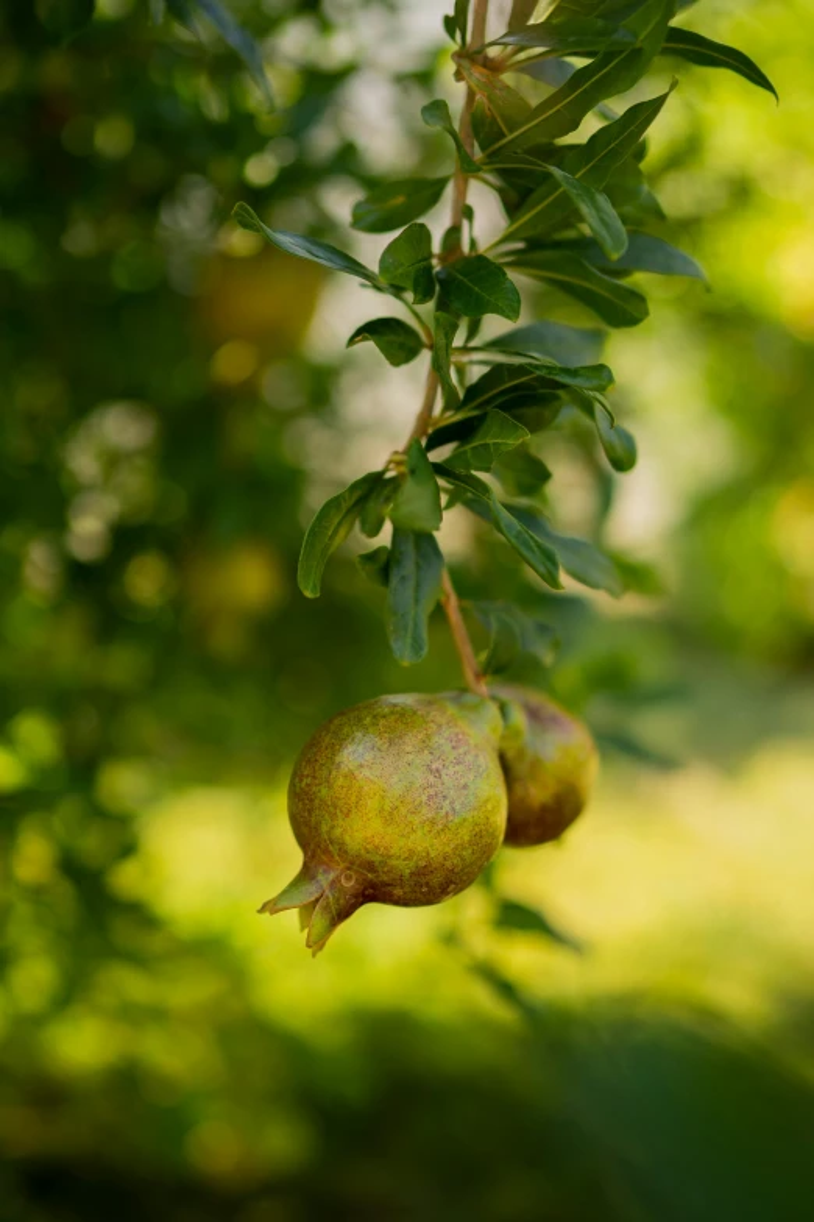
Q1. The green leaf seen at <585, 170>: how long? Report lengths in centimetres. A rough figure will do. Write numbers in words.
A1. Six centimetres

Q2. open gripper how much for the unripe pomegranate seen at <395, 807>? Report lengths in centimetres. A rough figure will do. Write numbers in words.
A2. Six centimetres

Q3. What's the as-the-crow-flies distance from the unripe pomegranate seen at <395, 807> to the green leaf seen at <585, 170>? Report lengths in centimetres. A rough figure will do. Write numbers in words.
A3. Eighteen centimetres

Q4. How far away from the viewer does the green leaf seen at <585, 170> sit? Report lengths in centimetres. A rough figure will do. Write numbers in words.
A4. Fifty-one centimetres

